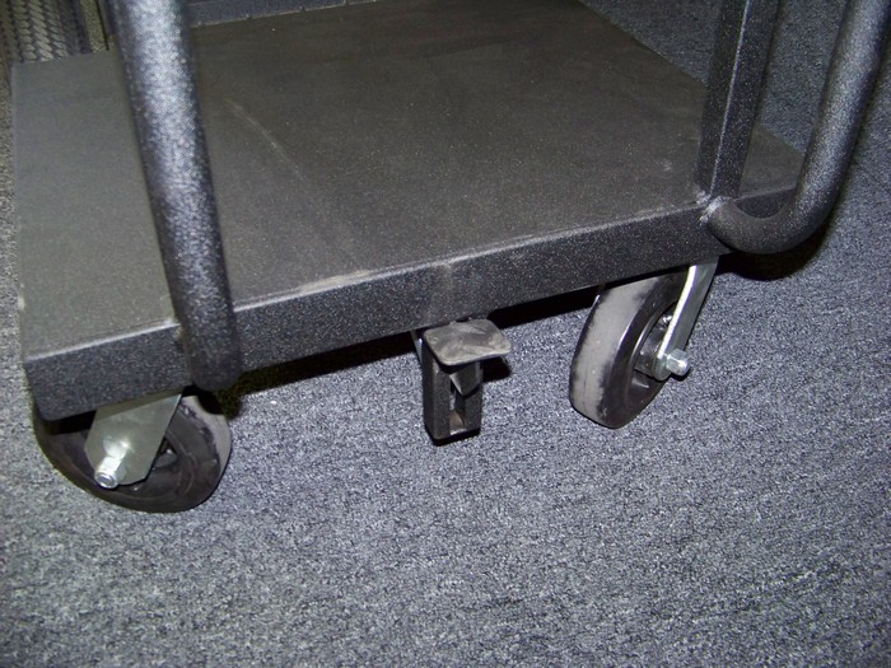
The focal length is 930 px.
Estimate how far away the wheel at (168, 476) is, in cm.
69.4
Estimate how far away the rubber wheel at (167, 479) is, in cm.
69.4
